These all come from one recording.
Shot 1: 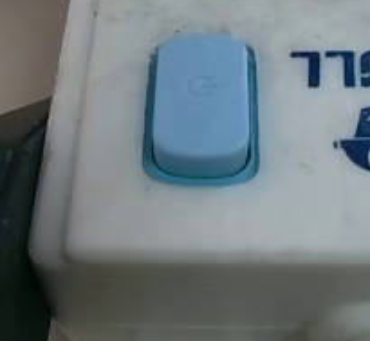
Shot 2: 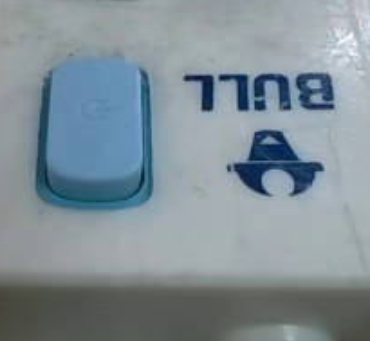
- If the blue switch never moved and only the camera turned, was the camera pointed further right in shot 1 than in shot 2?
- no
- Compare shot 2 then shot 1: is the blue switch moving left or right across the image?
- right
